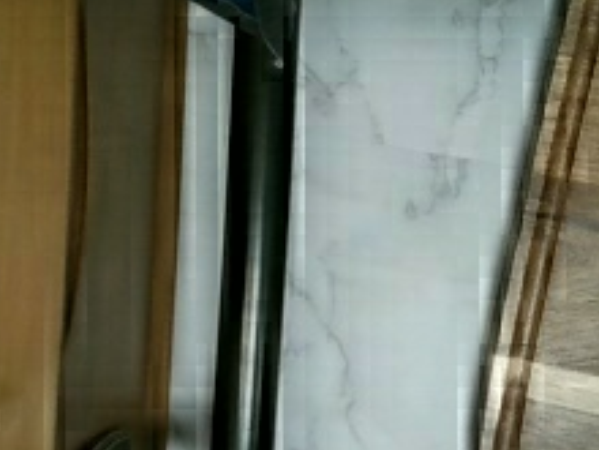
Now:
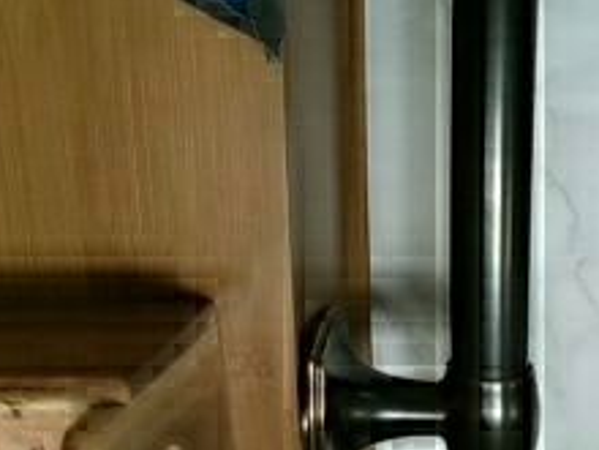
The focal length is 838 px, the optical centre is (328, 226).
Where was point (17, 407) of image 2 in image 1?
out of view
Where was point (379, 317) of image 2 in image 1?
[178, 448]
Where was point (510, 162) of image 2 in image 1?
[261, 314]
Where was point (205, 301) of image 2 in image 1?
out of view
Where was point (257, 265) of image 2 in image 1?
[28, 384]
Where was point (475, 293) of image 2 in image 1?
[228, 421]
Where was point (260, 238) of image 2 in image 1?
[33, 361]
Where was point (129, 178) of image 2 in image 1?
out of view
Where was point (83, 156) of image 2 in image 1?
out of view
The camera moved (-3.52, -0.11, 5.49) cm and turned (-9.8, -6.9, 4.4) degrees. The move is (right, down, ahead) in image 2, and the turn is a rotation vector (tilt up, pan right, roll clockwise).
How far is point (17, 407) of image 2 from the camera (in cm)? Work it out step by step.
In image 1: out of view, so can't triangulate
Estimated depth ≈ 14.8 cm
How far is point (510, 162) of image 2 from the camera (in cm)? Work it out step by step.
In image 1: (261, 314)
Lens distortion: small
With the camera's turn undone = (261, 314) rotated by (9.8, 6.9, -4.4) degrees = (364, 171)
Parallax in x = 364 - 510 = -146 px
Pixels from centre = 364 - 328 = 36 px
Depth = (focal length * move right - pixels from centre * move ahead) / parallax = (838 * (-3.52) - 36 * 5.49) / (-146) = (-2949.76 - 197.64) / (-146) = -3147.4 / (-146) = 21.6 cm
